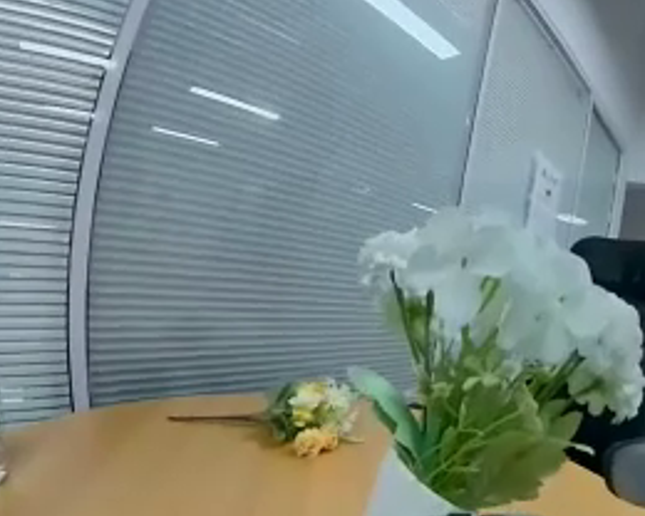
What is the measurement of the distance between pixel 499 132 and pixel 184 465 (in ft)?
4.934

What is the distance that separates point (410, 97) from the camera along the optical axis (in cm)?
113.6

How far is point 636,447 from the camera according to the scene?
0.293 feet

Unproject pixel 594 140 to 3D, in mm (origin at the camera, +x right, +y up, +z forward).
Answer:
(1672, 872, 2009)

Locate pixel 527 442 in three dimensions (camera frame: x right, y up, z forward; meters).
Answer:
(0.080, -0.076, 0.124)

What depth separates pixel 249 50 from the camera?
0.872 metres

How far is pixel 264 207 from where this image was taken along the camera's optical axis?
93.2 centimetres

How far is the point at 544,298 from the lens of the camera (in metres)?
0.114

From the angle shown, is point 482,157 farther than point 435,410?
Yes

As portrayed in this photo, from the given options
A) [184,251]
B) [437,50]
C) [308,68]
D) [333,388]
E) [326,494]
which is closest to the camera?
[326,494]

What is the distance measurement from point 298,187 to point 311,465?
25.98 inches

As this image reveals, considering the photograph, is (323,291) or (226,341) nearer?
(226,341)

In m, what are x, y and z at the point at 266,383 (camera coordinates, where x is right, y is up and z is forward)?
(-0.152, -0.309, 0.957)

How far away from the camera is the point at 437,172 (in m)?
1.227

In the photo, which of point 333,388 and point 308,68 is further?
point 308,68

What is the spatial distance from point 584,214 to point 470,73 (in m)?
1.398

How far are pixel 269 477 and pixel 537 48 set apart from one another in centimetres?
197.5

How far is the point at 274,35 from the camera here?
895 mm

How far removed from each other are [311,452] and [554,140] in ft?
6.217

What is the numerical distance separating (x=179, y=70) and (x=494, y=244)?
0.861 m

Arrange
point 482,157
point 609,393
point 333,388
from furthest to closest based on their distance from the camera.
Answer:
point 482,157 → point 333,388 → point 609,393

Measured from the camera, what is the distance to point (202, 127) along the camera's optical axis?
33.12 inches

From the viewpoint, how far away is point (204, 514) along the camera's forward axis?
38.5 centimetres
